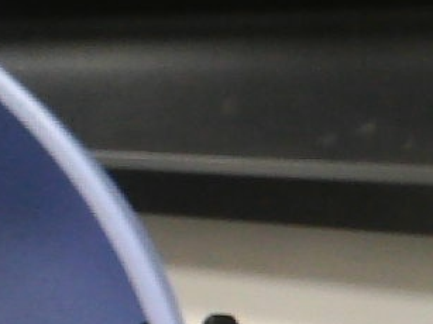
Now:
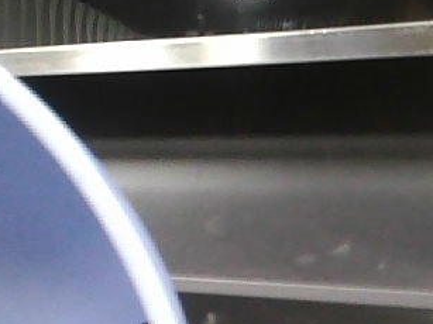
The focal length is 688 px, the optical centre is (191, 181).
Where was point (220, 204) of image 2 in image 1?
[234, 84]
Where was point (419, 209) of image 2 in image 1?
out of view
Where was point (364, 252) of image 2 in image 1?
[389, 129]
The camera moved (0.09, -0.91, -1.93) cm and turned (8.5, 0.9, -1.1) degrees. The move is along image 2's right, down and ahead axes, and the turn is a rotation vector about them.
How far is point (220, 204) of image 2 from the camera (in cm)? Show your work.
Same point in image 1: (234, 84)
Lens distortion: small
Without the rotation = (234, 84) rotated by (-8.5, -0.9, 1.1) degrees = (224, 187)
Shift in y = 187 - 204 = -17 px
Pixels from centre = 187 - 181 = 6 px
Depth = (focal length * move down - pixels from centre * move ahead) / shift = (688 * (-0.91) - 6 * (-1.93)) / (-17) = (-626.08 - (-11.58)) / (-17) = -614.5 / (-17) = 36.1 cm
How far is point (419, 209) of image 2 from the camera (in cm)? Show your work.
Same point in image 1: out of view, so can't triangulate
Estimated depth: about 33.1 cm
